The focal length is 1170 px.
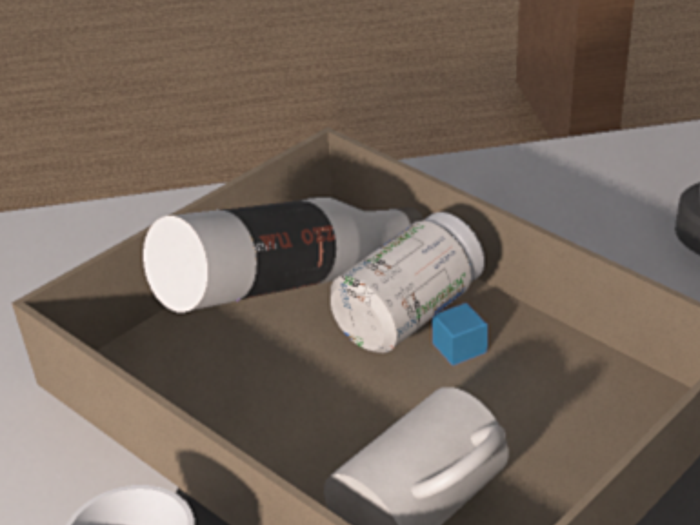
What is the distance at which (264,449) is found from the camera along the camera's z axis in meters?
0.793

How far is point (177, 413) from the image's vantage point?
72.2 cm

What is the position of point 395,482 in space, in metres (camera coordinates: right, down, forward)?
(0.026, 0.128, 0.677)

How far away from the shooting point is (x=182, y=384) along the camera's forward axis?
850 mm

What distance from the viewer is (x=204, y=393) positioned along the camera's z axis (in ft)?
2.758

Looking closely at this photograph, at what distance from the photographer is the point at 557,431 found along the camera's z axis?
2.588 ft

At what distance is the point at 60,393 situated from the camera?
838 millimetres

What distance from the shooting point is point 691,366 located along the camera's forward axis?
2.640 ft

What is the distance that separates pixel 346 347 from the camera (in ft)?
2.858

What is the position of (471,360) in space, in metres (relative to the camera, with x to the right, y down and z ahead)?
(0.089, 0.072, 0.852)

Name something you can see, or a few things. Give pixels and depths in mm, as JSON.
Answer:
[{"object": "bottle", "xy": [262, 249], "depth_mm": 765}, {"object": "block", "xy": [459, 333], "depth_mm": 833}, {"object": "jar", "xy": [406, 282], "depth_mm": 809}]
